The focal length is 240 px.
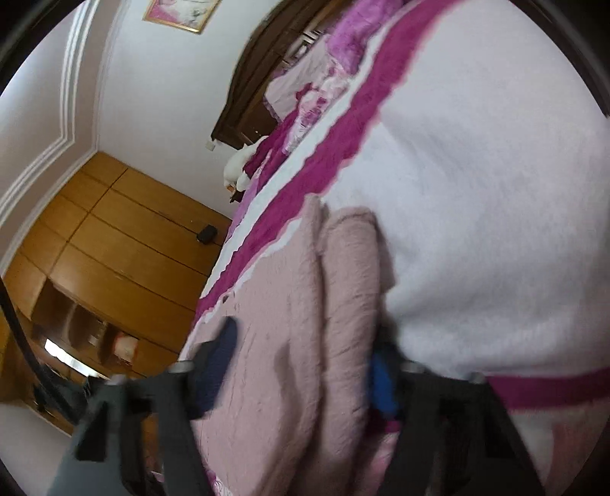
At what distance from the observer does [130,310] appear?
5.404 feet

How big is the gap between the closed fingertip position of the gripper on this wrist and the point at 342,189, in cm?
11.9

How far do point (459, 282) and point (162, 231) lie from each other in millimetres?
2515

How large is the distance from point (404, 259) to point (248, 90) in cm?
190.1

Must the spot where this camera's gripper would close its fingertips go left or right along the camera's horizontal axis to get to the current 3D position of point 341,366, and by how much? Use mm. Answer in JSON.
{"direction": "right", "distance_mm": 19}

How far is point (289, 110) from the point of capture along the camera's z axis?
134.4cm

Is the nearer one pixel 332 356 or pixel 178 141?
pixel 332 356

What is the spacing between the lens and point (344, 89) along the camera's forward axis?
37.5 cm

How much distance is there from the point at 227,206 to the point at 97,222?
1.498 m

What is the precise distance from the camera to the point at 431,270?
75 mm

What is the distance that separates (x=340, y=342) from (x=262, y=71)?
187.0cm

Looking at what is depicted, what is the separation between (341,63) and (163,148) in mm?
2299

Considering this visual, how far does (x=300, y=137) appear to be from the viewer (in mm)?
521

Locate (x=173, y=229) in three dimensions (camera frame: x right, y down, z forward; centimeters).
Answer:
(-126.6, -32.4, 220.6)

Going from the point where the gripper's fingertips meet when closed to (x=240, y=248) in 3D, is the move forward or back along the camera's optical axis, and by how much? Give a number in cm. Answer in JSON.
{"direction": "forward", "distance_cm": 43.4}

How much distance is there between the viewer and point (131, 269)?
178.5cm

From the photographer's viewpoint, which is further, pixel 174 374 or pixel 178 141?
pixel 178 141

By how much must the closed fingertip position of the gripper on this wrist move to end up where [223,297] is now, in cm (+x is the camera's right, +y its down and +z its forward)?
(-14.8, 3.9, 33.5)

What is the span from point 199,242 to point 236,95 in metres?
1.507

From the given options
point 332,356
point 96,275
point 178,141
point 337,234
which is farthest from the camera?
point 178,141

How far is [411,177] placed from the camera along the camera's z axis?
0.338 feet

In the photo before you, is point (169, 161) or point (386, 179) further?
point (169, 161)

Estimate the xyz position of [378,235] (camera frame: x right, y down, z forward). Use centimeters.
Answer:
(4.4, -1.4, 11.8)

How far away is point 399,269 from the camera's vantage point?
9.3 cm

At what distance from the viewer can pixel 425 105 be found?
9.7 cm

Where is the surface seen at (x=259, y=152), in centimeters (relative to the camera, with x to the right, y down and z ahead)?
(-24.7, -76.6, 151.1)

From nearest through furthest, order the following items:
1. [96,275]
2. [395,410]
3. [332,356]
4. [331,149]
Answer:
[395,410]
[332,356]
[331,149]
[96,275]
